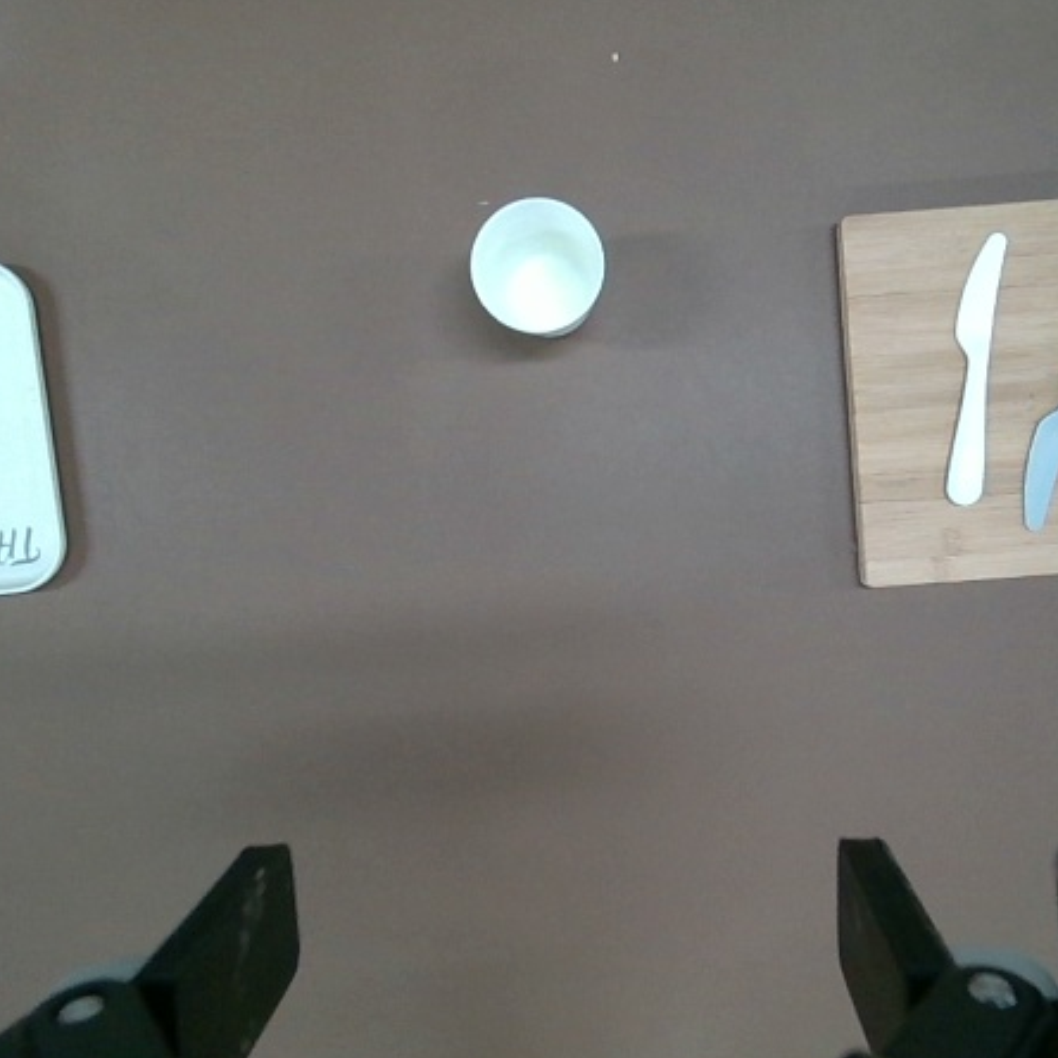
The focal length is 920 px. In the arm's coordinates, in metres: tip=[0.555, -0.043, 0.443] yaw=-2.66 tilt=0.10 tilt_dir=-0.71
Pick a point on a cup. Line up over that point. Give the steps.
Cup: at (538, 255)
Going straight down, the gripper lands at: (628, 592)
Offset right in the image ≈ -0.050 m
Offset up in the image ≈ 0.208 m
Image right, in the arm's axes = (cos(yaw), sin(yaw)) = (cos(-2.66), sin(-2.66)) = (-0.886, -0.463)
Image up, in the arm's axes = (-sin(yaw), cos(yaw)) = (0.463, -0.886)
Move = offset right * image right + offset up * image up = -0.050 * (-0.886, -0.463) + 0.208 * (0.463, -0.886) = (0.141, -0.161) m
Target = tip + move = (0.555, -0.043) + (0.141, -0.161) = (0.696, -0.204) m
Distance to move = sqrt(0.141^2 + (-0.161)^2) = 0.214 m
Lined up before the move (within 0.02 m)? 0.214 >= 0.02, so no
